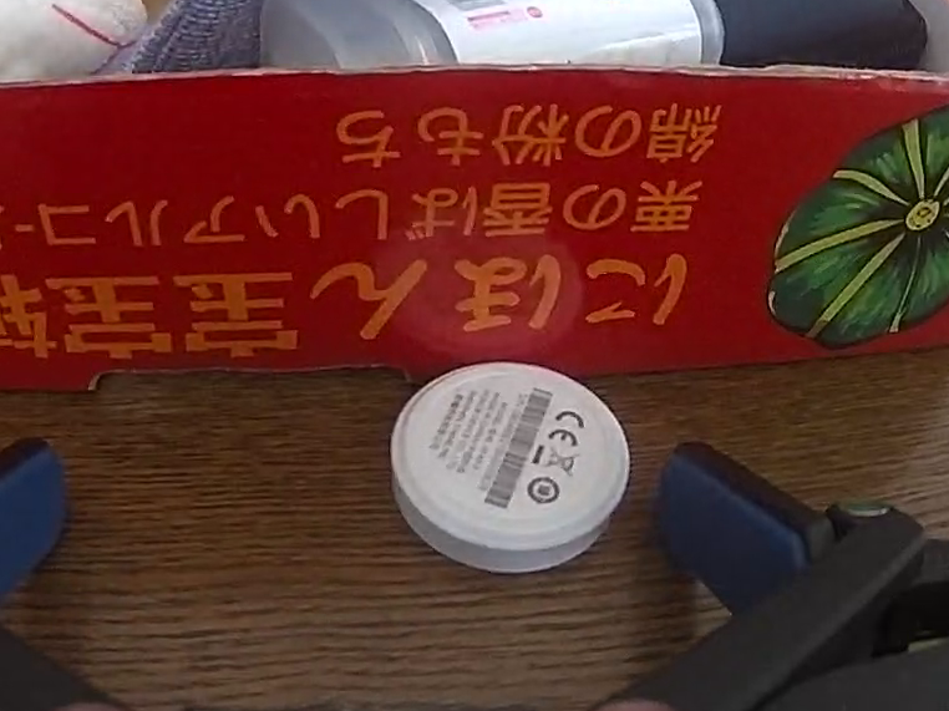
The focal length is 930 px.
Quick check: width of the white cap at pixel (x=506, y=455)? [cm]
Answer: about 4.0 cm
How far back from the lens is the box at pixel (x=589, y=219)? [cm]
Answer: about 14.8 cm
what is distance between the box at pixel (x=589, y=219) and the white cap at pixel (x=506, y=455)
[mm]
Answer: about 42 mm
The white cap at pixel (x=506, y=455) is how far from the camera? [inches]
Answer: about 6.0 in
